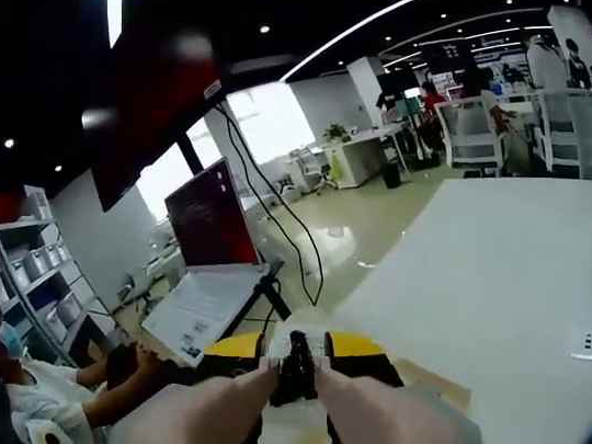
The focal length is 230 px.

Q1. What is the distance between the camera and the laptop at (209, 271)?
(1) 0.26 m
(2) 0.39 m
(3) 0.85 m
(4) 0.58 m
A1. (4)

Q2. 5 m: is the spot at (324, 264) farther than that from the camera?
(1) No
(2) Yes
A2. (1)

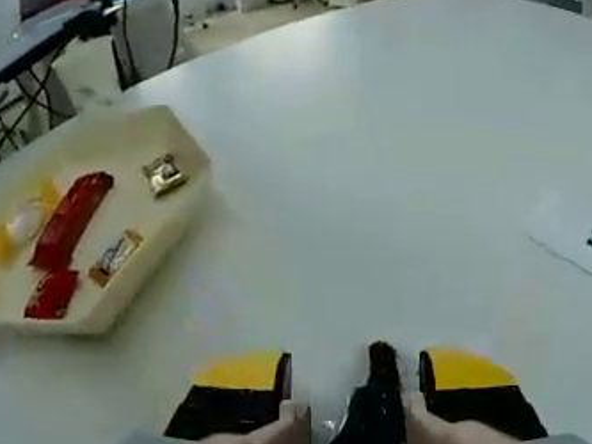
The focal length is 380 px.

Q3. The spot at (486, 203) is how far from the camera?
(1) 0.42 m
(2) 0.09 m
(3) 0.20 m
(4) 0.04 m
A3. (3)

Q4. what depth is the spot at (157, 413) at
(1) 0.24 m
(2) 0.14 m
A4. (2)

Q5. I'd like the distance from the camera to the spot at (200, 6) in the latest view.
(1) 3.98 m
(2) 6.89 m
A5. (1)

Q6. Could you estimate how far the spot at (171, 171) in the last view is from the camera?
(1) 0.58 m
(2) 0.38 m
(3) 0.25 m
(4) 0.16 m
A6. (3)

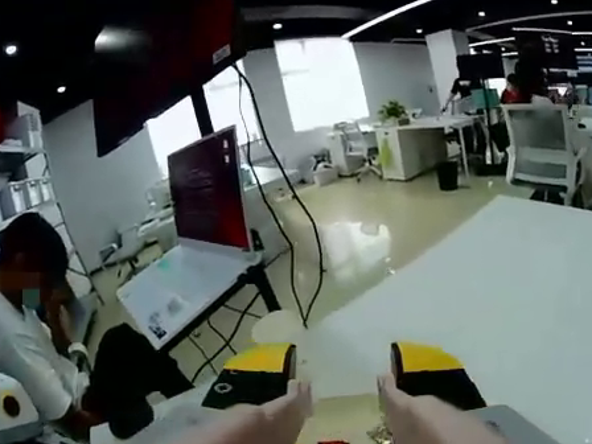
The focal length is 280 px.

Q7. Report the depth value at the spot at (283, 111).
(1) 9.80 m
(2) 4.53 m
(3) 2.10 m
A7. (2)

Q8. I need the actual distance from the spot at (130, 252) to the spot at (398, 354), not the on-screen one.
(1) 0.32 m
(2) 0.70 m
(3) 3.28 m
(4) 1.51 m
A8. (3)

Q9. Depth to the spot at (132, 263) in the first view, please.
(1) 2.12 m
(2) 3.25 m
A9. (2)

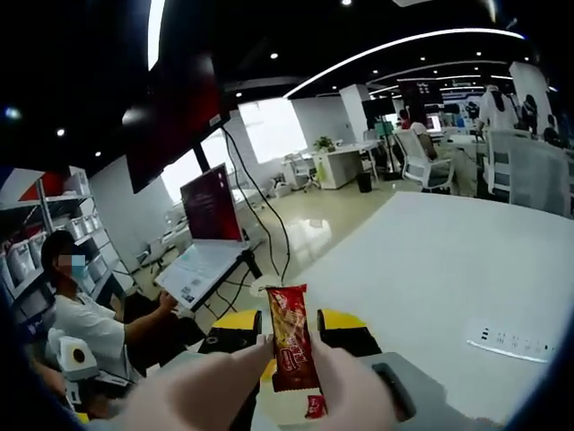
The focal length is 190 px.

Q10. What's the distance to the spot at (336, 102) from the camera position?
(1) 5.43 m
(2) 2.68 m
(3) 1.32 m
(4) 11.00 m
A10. (1)

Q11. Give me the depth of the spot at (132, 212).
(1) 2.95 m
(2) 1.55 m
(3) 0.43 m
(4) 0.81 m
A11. (1)

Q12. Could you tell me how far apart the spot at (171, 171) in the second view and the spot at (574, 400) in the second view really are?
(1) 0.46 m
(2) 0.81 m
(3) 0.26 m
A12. (3)

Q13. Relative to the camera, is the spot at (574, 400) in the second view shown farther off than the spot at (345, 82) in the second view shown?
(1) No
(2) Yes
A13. (1)

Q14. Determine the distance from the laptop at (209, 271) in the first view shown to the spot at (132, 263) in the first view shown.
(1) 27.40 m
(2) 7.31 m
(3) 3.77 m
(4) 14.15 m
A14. (3)

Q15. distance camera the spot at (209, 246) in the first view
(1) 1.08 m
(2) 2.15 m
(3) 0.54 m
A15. (3)

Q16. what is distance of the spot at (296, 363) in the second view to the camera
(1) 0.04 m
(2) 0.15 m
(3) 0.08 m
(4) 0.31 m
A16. (2)

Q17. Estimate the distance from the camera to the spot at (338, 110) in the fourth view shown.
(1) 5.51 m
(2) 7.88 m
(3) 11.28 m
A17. (1)

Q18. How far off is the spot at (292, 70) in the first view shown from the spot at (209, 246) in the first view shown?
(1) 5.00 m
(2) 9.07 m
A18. (1)

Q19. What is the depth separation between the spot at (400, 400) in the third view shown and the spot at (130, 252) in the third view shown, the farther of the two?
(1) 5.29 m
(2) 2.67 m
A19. (2)

